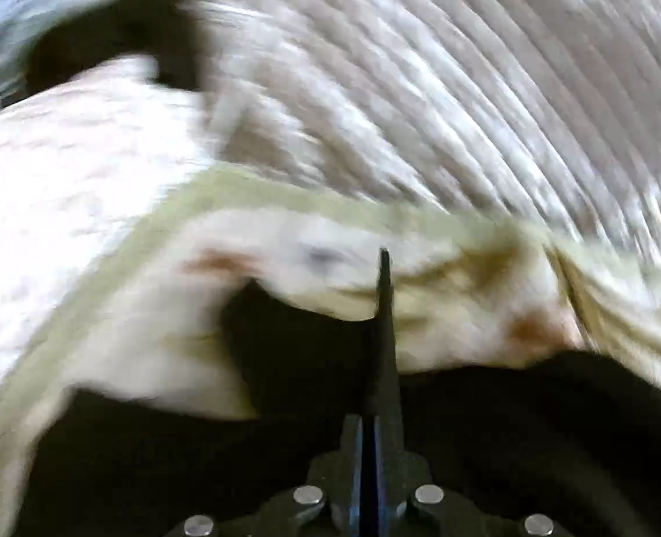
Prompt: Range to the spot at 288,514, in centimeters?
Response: 6.6 cm or so.

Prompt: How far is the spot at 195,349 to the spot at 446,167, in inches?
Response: They're about 12.9 in apart.

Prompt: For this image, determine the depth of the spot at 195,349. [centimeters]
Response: About 19.3 cm from the camera.

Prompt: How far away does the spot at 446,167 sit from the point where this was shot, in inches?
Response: Depth: 15.2 in.

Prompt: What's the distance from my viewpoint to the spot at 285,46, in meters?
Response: Its depth is about 0.362 m.

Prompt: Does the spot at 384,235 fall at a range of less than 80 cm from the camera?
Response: Yes

